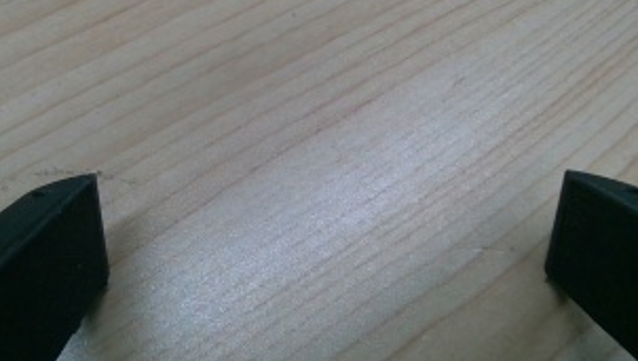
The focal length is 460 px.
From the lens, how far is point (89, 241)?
0.068 meters

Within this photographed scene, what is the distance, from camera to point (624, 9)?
0.121 metres

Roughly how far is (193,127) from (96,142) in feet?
0.070

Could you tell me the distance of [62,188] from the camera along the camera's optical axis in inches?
2.60

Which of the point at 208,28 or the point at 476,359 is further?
the point at 208,28

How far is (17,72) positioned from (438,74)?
0.099 meters

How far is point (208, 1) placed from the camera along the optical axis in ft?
0.372

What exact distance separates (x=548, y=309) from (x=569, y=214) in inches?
0.86

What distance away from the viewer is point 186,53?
0.106 metres

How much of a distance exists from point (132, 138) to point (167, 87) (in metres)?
0.015

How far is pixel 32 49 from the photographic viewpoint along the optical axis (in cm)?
10.3

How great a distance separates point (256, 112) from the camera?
10.1 centimetres

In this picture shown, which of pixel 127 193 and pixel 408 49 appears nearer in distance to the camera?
pixel 127 193

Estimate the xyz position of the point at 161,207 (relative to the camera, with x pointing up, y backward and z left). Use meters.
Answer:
(-0.006, -0.090, 0.032)

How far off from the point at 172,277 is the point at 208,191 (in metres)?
0.019

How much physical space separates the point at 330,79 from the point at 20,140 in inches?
2.78

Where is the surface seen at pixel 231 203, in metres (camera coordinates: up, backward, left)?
(-0.005, -0.092, 0.018)

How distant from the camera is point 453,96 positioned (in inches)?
4.21

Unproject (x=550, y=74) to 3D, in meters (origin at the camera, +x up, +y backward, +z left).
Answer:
(0.025, -0.111, -0.054)

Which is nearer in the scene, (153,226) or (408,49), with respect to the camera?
(153,226)

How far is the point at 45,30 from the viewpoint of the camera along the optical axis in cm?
10.6
